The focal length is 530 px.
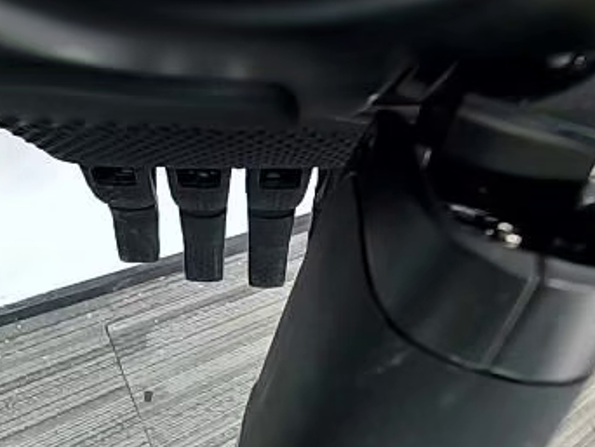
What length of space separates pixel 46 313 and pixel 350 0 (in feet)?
1.927

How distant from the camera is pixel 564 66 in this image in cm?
5.8

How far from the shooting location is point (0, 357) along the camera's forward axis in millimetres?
517

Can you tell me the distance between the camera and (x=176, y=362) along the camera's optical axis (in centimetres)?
61.8

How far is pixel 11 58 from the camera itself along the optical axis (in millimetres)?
52

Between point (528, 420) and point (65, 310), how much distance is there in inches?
22.95

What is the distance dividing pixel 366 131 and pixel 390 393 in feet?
0.104

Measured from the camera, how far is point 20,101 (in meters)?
0.057

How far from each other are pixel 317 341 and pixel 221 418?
617 mm

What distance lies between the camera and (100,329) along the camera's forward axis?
578mm

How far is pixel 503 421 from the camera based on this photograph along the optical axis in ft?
0.204

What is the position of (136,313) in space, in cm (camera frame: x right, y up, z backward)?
(-19.1, -10.7, -60.5)

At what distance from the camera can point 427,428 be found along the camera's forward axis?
0.063 meters

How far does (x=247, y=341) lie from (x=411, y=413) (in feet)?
2.090

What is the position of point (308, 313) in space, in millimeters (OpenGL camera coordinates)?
(1, -12, -69)

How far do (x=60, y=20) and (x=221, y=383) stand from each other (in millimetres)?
639

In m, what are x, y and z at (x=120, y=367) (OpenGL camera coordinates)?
(-0.203, -0.165, -0.580)

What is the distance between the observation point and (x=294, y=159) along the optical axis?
8.0cm
